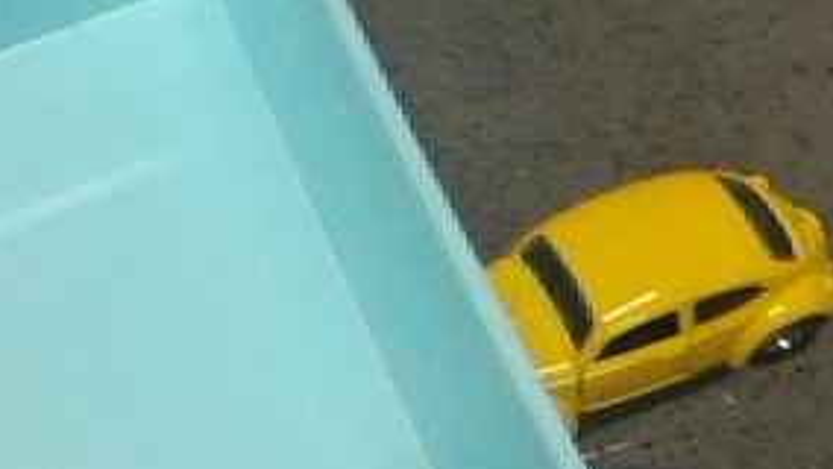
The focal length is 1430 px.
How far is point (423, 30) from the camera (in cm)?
41.7
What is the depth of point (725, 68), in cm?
39.2
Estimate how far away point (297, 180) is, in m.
0.392
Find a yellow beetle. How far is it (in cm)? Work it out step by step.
Position in the image: (687, 274)
Opposite edges: (635, 182), (700, 376)
Apparent span = √((700 - 635)² + (376 - 182)²) = 205 px
Physical span ≈ 4.7 cm
Distance from the camera = focal length · physical span / apparent span = 1430 · 4.7 / 205 = 32.8 cm
